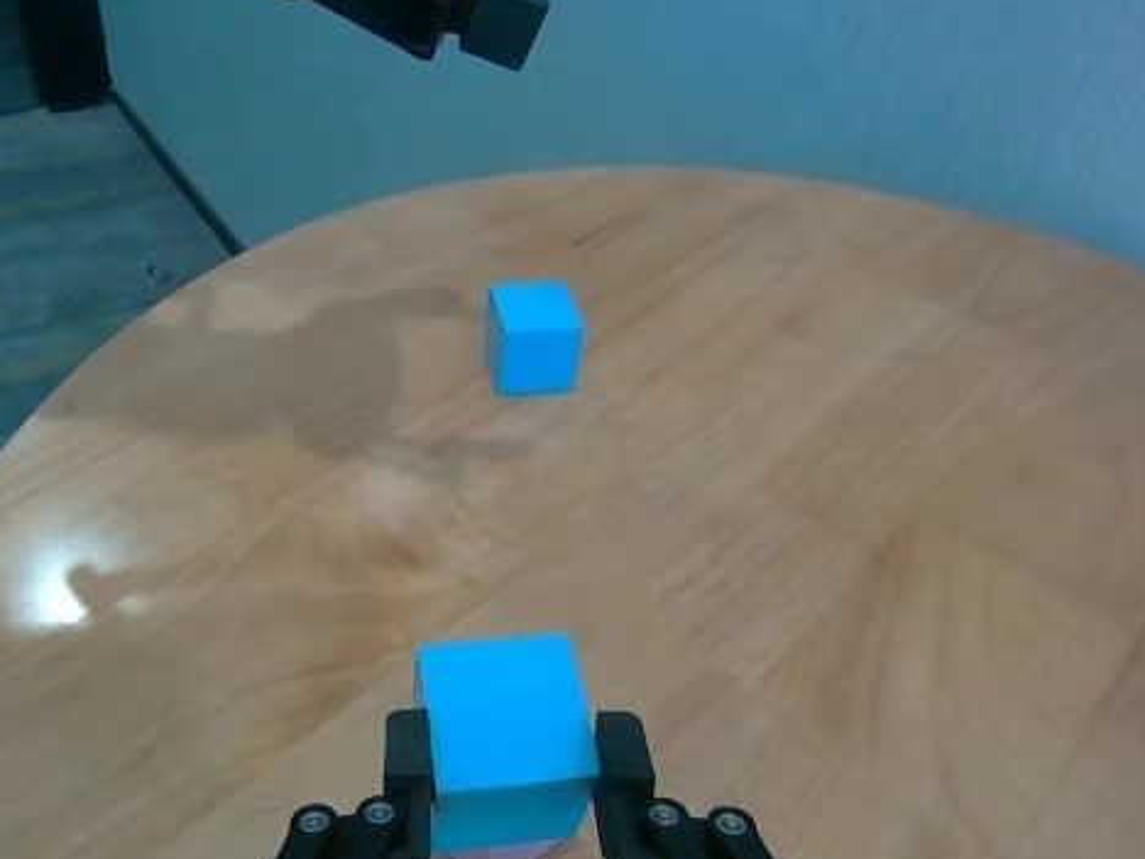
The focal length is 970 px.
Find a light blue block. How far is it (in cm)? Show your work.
Pixel: (512, 742)
Edge pixels: (498, 640), (518, 842)
Size in pixels = sqrt((518 - 498)**2 + (842 - 640)**2) = 203 px
True size ~ 3.8 cm
Distance from the camera = focal length * true size / size in pixels = 970 * 3.8 / 203 = 18.2 cm
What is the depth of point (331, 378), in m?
0.371
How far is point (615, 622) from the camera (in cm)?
29.5
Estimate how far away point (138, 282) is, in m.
1.670
